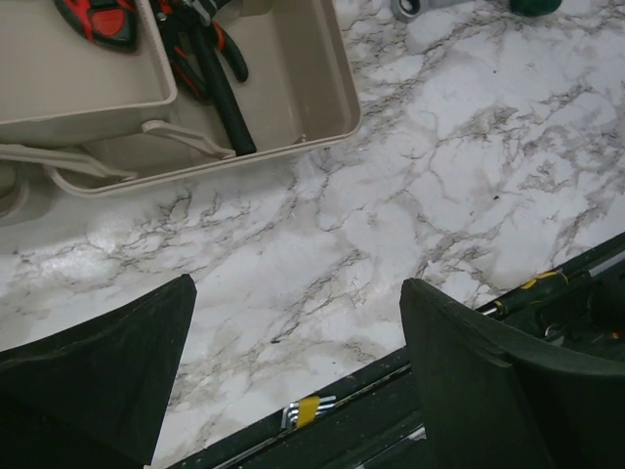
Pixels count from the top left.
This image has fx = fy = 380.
depth from camera for pixel 385,231
Tell me briefly.
Answer: 41.6 centimetres.
For this image, is the camera closer to pixel 445,362 or not, when compared with pixel 287,377?
Answer: yes
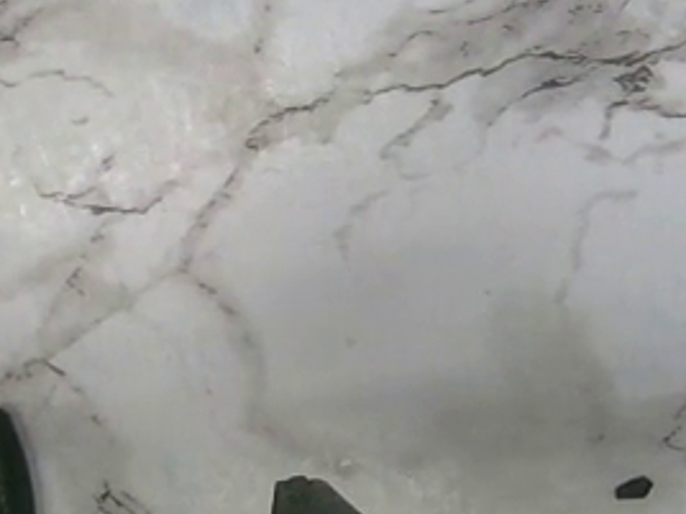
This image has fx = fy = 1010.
depth from camera for pixel 441,152
Tell me briefly.
Answer: 20.2 centimetres.
For this image, is the camera closer to pixel 83,285 or not, when compared with pixel 318,502?
Answer: no
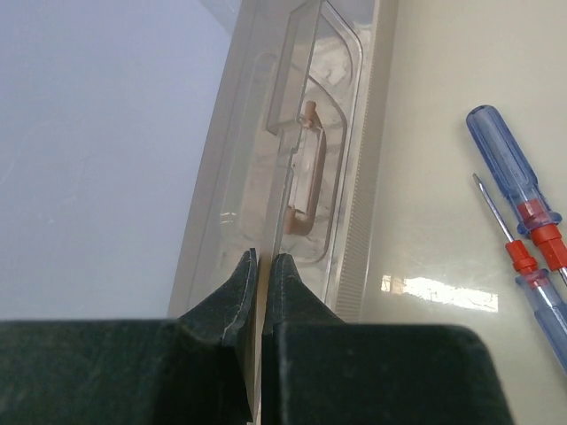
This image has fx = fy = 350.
depth from camera for pixel 161,116
Tell me briefly.
Answer: 51.4 centimetres.
For this image, is the camera closer to pixel 469,202 or not, when compared with pixel 50,14?
Answer: yes
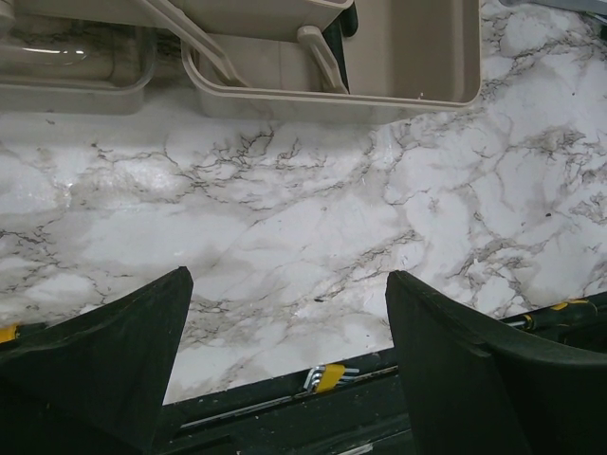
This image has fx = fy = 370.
depth from camera for pixel 97,112
Tell me briefly.
Answer: 28.6 centimetres.
For this image, is the camera closer to pixel 524,23 or not, when compared with pixel 159,369?
Answer: no
